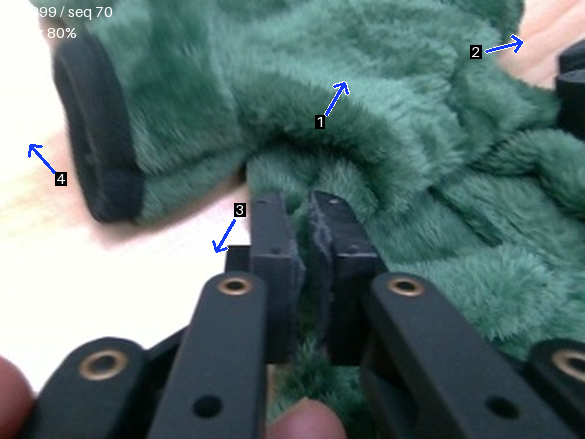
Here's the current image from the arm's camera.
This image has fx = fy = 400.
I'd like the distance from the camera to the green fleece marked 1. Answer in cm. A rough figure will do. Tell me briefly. Looks like 12 centimetres.
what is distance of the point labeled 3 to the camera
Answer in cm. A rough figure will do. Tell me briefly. About 11 centimetres.
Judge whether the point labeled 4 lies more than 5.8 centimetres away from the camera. Yes
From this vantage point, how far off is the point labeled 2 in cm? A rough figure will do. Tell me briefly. I'd estimate 19 centimetres.
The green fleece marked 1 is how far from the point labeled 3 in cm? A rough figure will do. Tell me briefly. Approximately 6 centimetres.
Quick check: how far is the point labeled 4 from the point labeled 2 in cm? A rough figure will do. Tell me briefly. About 21 centimetres, straight-line.
